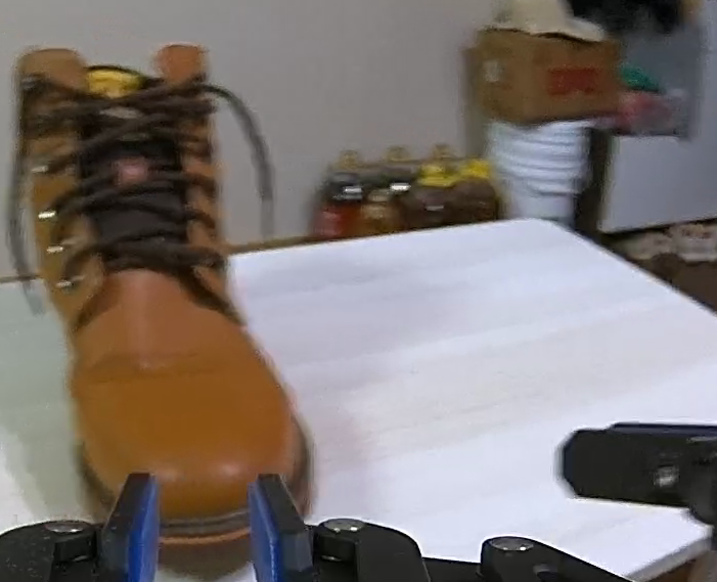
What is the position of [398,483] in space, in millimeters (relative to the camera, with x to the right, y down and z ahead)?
(21, 92, 364)

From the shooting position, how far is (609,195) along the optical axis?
2.379 metres

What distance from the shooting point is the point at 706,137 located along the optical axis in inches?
99.93

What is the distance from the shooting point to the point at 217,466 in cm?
28.5

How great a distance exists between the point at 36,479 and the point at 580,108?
85.24 inches

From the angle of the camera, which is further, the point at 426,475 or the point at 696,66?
the point at 696,66

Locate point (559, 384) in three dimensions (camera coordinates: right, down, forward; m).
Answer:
(0.124, 0.055, 0.456)

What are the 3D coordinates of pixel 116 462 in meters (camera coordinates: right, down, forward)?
(-0.095, 0.069, 0.290)

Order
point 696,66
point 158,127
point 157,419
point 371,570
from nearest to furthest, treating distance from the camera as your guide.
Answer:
point 371,570 → point 157,419 → point 158,127 → point 696,66

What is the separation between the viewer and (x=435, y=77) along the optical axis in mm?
2313

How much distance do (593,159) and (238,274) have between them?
2026mm

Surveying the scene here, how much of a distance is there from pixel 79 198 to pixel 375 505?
201 mm

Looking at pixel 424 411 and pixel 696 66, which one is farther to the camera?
pixel 696 66

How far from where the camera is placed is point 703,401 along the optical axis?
17.14 inches

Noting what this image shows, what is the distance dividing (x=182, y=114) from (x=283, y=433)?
6.72 inches

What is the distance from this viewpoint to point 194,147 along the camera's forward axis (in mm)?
380

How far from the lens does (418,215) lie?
6.811 feet

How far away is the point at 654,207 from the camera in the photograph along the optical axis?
2513 mm

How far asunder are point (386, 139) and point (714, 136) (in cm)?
126.3

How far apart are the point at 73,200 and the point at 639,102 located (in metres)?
2.335

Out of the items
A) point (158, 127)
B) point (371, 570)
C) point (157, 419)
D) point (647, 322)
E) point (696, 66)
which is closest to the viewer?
point (371, 570)

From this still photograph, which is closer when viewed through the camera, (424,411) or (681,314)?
(424,411)

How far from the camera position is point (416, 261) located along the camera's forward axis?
62.8 cm
